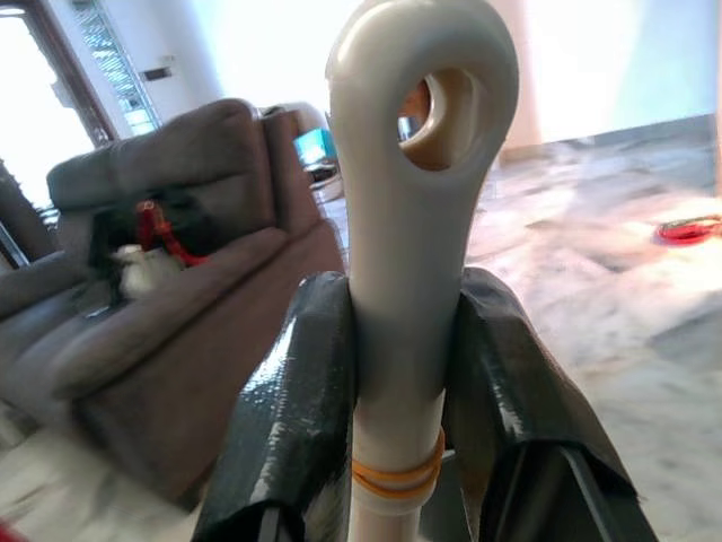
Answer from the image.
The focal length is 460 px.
**Question:** Could you estimate how far the broom handle at x=408, y=227 is from the camera?
**Answer:** 2.7 in

**Question:** i need the depth for the spot at x=344, y=111
**Answer:** 2.5 in

**Question:** How far does the spot at x=447, y=299 sit from the broom handle at x=408, y=227?
**Answer:** 0.6 in

**Question:** need distance the spot at x=411, y=358 to the spot at x=344, y=111
**Answer:** 1.7 in

**Question:** Could you estimate how far the spot at x=411, y=358 is from the camera?
**Answer:** 3.3 in

**Question:** Please tell me the depth of the spot at x=469, y=40 as seen from the camera.
**Answer:** 2.4 in

